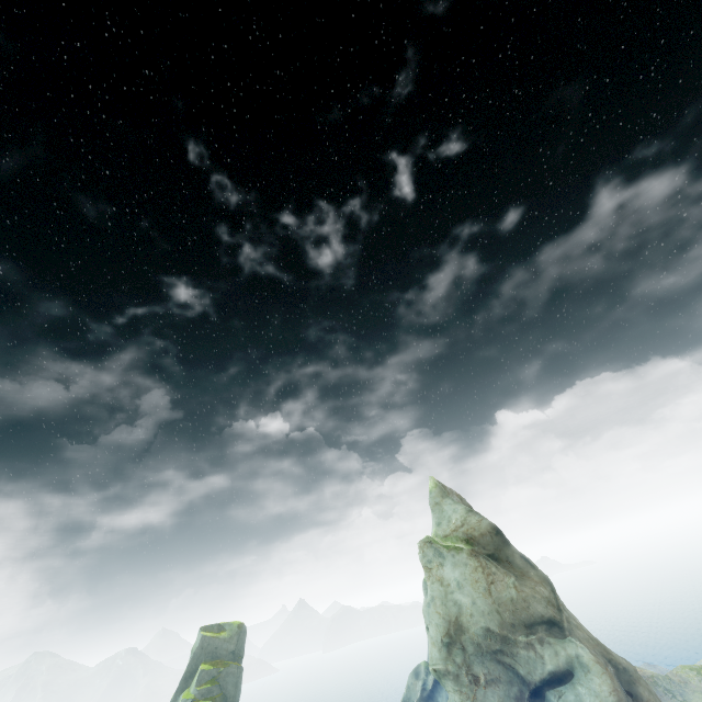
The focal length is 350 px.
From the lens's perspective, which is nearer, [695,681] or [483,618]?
[483,618]

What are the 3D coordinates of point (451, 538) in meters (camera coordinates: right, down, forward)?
(10.62, 19.78, 37.12)

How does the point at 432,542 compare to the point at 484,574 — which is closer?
the point at 484,574

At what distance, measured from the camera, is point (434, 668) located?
3069cm

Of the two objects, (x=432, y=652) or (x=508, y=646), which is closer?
(x=508, y=646)

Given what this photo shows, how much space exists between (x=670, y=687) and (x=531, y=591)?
3526 cm

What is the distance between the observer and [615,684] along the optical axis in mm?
26062

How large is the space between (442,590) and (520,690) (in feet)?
28.1

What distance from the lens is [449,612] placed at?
32.4 metres

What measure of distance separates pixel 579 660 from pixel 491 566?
27.8 ft

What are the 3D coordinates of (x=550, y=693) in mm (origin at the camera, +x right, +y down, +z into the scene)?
(15766, 27145, 27797)

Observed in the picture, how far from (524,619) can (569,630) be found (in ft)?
11.8

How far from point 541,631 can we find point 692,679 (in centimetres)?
3639

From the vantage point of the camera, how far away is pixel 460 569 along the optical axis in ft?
113

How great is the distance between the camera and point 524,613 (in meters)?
31.0

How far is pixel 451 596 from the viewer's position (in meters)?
33.4

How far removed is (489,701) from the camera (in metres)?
28.5

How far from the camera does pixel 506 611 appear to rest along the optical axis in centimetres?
3122

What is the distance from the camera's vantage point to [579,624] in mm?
31281

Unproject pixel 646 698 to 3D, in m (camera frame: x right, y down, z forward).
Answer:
(22.37, 26.27, 26.56)

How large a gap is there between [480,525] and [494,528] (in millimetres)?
1293
